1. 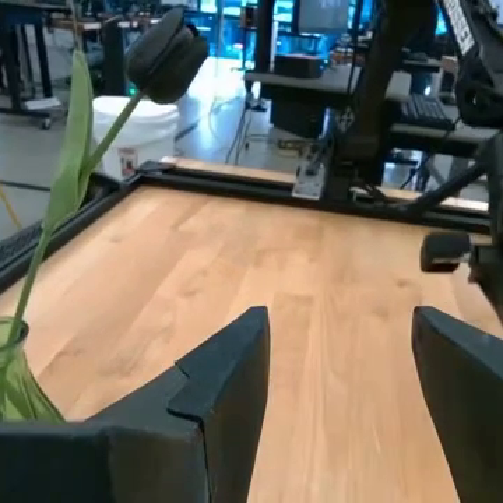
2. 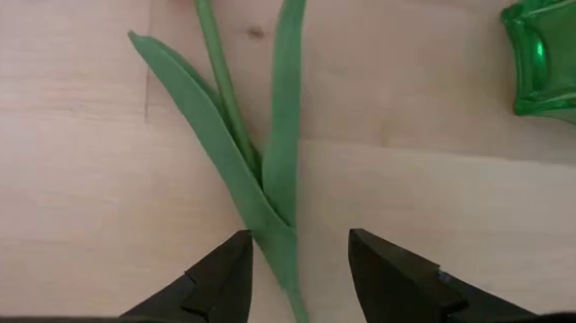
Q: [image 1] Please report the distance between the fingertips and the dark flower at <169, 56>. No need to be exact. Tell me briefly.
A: It's 20 cm.
